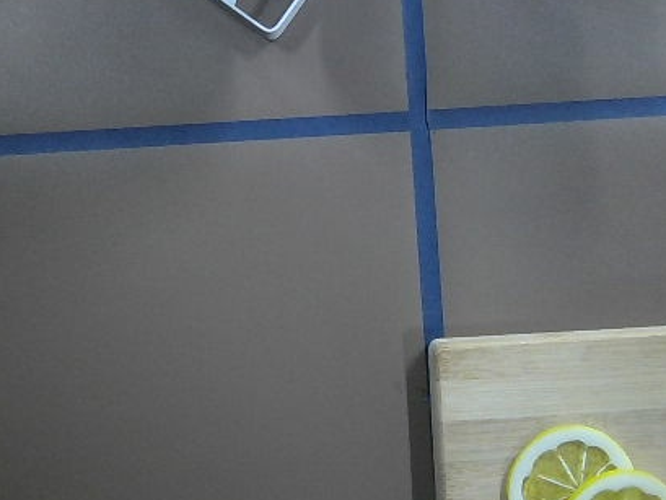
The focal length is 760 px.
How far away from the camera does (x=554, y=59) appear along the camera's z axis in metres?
0.368

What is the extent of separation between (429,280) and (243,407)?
0.107 meters

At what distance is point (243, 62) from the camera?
0.362m

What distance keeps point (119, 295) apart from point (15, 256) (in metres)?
0.053

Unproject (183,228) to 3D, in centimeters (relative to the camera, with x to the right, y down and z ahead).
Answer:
(-7.2, -1.0, 36.1)

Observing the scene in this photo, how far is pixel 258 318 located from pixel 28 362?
0.110m

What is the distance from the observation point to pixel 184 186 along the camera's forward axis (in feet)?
1.184

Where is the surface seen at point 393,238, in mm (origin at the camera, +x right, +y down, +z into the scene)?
(29, -6, 365)

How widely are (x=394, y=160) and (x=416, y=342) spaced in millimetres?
88

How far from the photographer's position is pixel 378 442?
14.37 inches

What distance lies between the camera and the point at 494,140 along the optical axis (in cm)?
36.7

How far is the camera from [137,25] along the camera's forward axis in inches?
14.16

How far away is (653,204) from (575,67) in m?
0.077

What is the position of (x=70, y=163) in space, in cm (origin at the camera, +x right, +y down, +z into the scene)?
(-12.5, -4.1, 35.9)

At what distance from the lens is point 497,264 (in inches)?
14.45

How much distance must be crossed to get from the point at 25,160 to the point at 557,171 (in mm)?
257

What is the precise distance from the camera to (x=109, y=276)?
0.360 m

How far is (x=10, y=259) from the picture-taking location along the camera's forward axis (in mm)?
357
